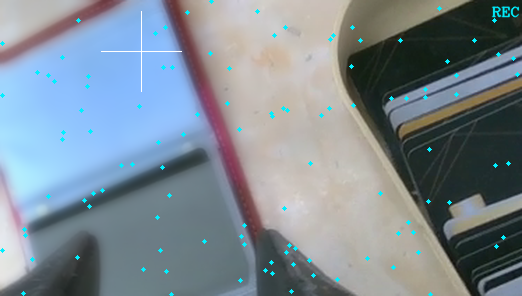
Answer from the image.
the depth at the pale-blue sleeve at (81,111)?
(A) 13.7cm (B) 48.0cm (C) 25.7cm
C
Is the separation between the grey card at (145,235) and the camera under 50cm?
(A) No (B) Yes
B
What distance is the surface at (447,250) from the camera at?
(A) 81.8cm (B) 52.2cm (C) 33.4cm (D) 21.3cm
D
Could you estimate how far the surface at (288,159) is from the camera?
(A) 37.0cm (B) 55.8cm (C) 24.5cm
C
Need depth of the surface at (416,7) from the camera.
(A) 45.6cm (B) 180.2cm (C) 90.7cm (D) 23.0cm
D
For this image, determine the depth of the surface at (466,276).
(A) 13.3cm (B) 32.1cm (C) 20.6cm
C
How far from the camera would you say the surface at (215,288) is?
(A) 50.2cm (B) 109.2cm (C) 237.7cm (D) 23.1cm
D
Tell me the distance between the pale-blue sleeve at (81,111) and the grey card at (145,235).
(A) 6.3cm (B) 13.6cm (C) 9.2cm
A
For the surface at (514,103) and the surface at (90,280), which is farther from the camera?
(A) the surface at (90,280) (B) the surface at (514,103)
B
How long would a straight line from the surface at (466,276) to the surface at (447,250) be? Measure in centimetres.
1.1cm
